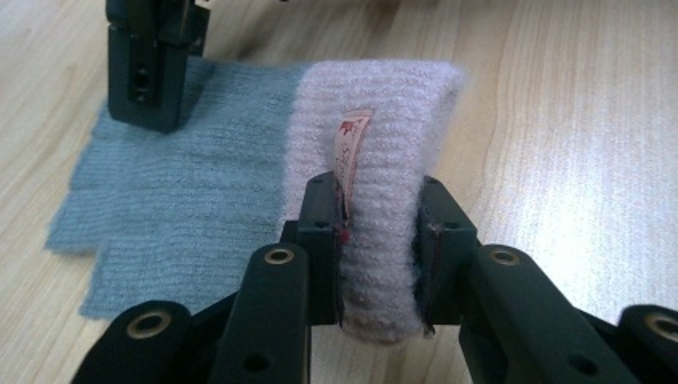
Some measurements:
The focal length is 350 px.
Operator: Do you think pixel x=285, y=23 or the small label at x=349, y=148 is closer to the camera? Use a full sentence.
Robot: Between pixel x=285, y=23 and the small label at x=349, y=148, the lens is nearest to the small label at x=349, y=148.
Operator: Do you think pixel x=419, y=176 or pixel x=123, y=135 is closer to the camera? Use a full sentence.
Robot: Between pixel x=419, y=176 and pixel x=123, y=135, the lens is nearest to pixel x=419, y=176.
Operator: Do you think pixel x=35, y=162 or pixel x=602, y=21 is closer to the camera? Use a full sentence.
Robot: Between pixel x=35, y=162 and pixel x=602, y=21, the lens is nearest to pixel x=602, y=21.
